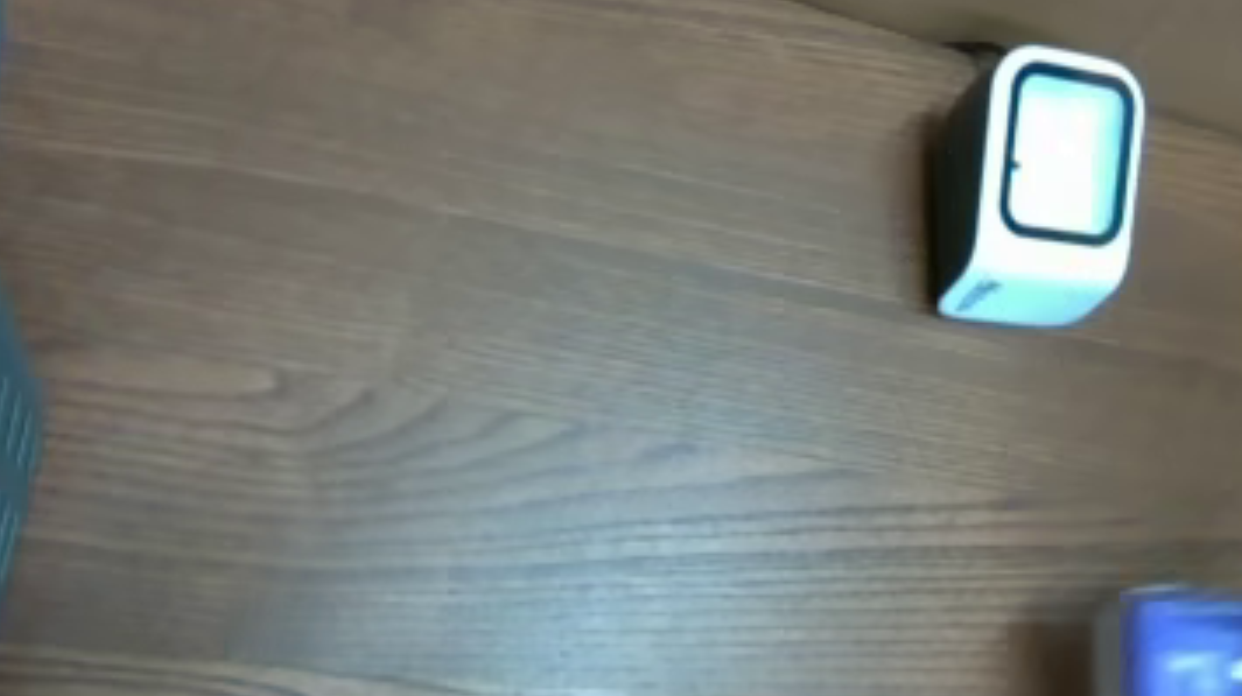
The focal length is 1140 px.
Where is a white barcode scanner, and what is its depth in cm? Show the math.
Position in the image: (1037, 155)
Edge pixels: (1018, 322), (1048, 48)
Size in pixels = sqrt((1048 - 1018)**2 + (322 - 48)**2) = 276 px
Physical size ~ 13.8 cm
Distance from the camera = focal length * physical size / size in pixels = 1140 * 13.8 / 276 = 57.0 cm
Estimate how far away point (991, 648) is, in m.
0.580
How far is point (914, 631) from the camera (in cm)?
56.5
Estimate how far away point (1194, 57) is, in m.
0.647
